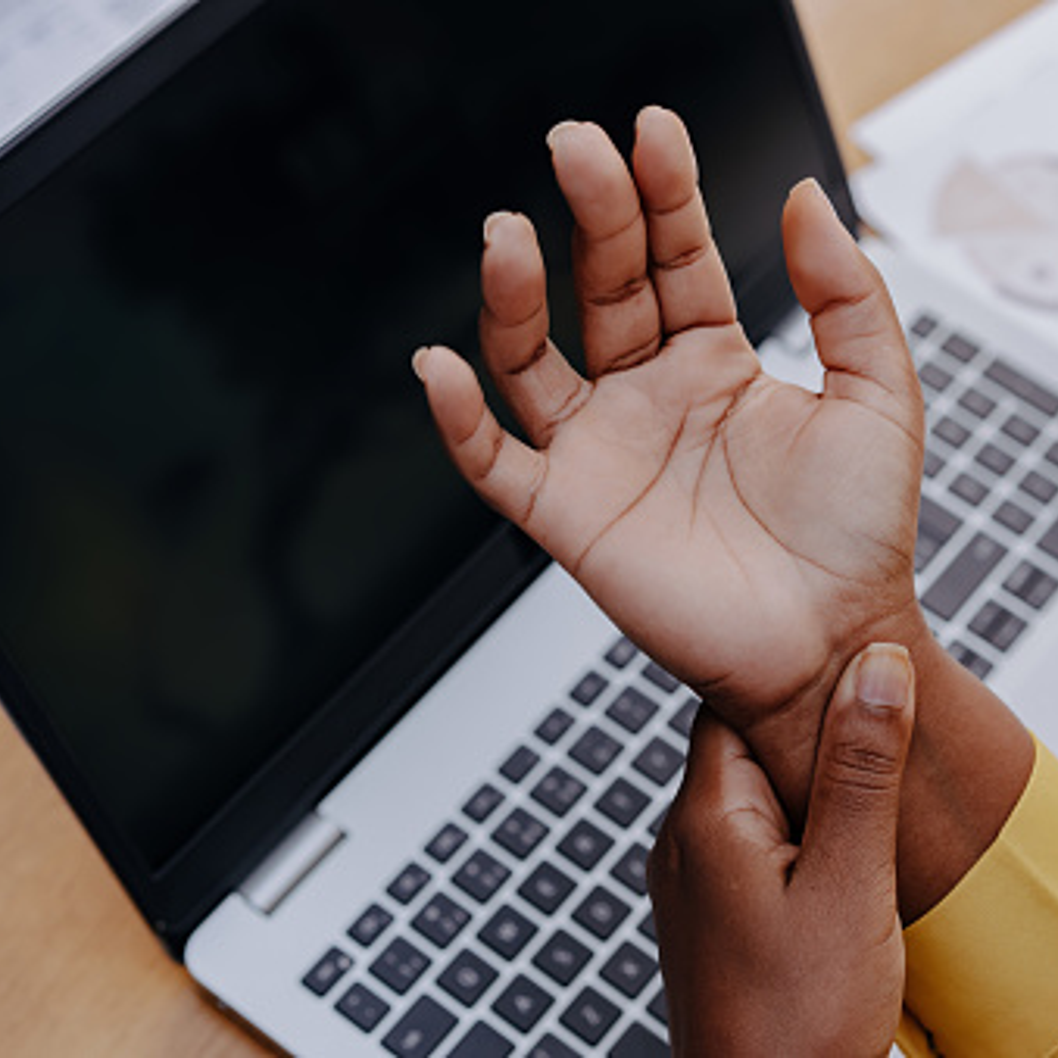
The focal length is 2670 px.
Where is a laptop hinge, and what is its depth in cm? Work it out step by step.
Position in the image: (291, 862)
Opposite edges: (251, 903), (332, 822)
Size in pixels = sqrt((332 - 251)^2 + (903 - 822)^2) = 115 px
Actual size ≈ 3.6 cm
Depth = focal length * actual size / size in pixels = 2670 * 3.6 / 115 = 83.6 cm
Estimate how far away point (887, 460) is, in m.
0.774
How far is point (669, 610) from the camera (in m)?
0.765
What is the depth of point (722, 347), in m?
0.801
